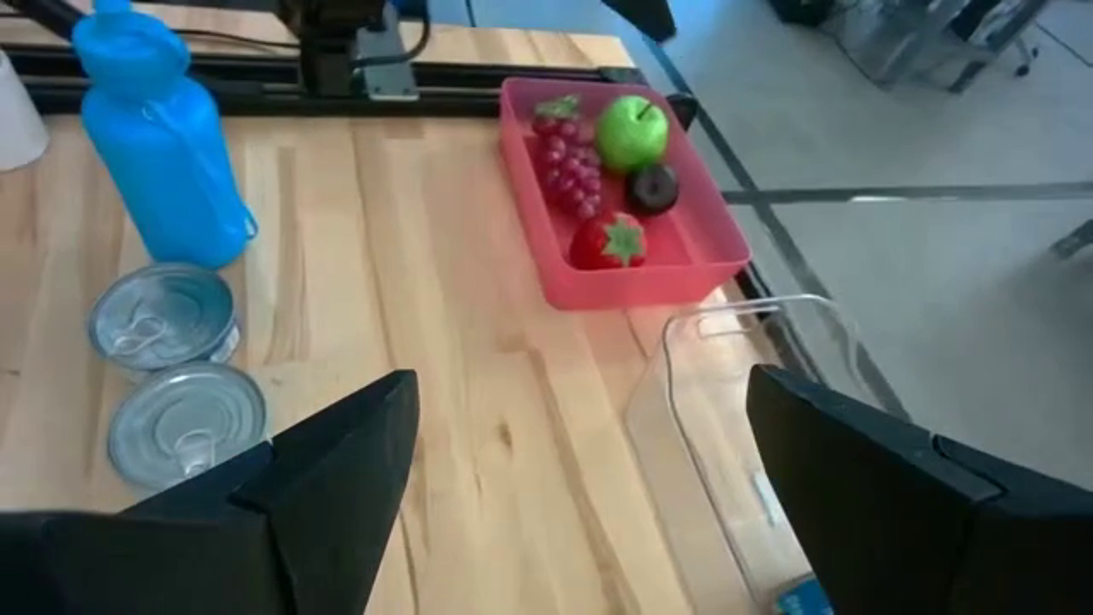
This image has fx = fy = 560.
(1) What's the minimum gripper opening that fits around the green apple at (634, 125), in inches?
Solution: about 3.0 in
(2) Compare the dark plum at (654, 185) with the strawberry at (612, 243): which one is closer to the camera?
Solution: the strawberry
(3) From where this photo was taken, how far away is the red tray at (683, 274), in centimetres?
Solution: about 47.7 cm
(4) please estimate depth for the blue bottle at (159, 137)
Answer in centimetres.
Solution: about 33.2 cm
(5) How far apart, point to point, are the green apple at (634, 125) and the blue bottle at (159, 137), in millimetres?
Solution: about 413 mm
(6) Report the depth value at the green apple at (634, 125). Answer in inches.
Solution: about 22.5 in
